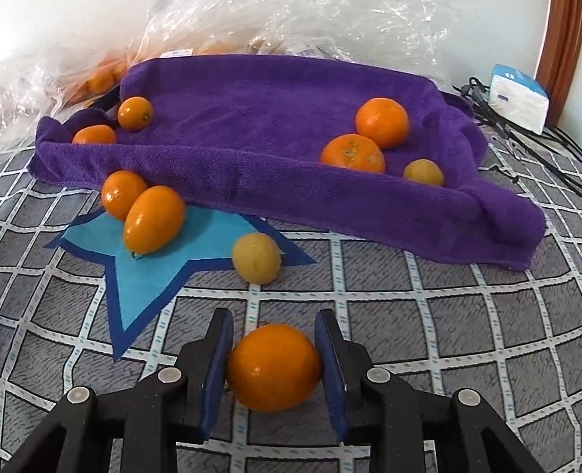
### In this picture, how far from the camera is point column 353, row 33 (inches)?
13.2 inches.

### Depth ordering question: point column 450, row 308 in front of point column 355, row 17 relative to the camera? Yes or no?
Yes.

### Quick one: depth of point column 439, row 178 (inches)?
7.0 inches.

### I need to know which is nearer the camera, point column 301, row 0 or point column 528, row 213.
Point column 528, row 213.

